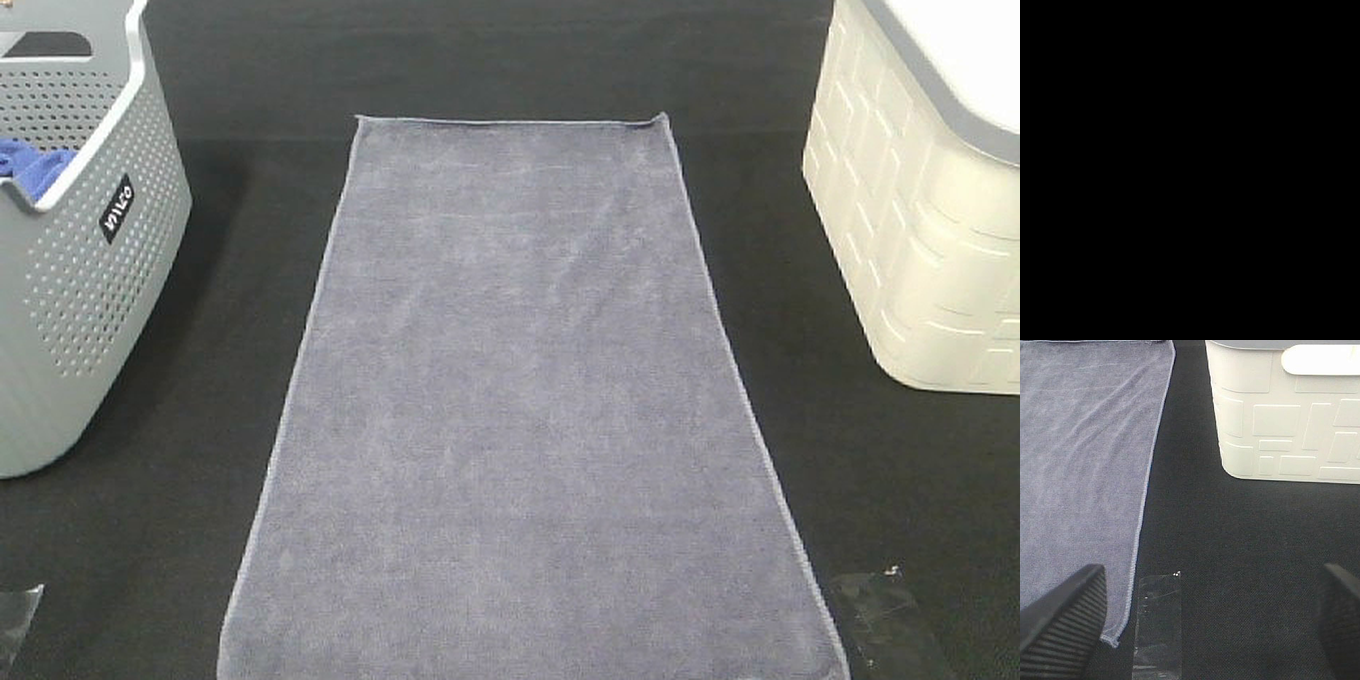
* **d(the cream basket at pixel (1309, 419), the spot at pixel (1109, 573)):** 204 millimeters.
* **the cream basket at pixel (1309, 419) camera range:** 325 millimeters.
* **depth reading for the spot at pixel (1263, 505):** 398 millimeters.
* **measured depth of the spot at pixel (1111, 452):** 438 millimeters.
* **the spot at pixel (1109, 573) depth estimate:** 359 millimeters.
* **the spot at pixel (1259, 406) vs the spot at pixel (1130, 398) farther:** The spot at pixel (1130, 398).
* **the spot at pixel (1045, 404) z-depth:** 505 millimeters.
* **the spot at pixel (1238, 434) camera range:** 354 millimeters.
